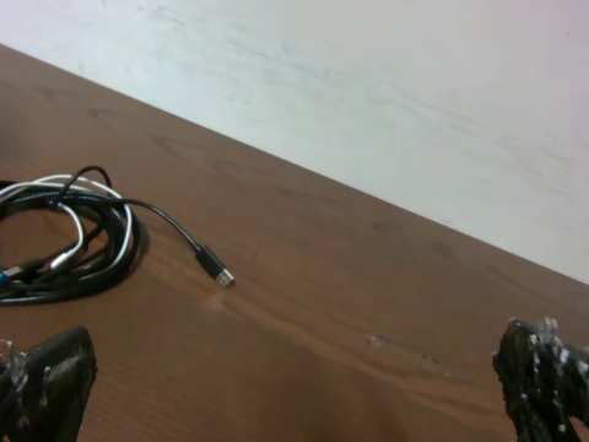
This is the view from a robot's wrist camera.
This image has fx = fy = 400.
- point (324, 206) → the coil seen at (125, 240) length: 0.276 m
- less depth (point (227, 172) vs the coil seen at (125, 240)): the coil seen at (125, 240)
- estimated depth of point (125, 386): 0.253 m
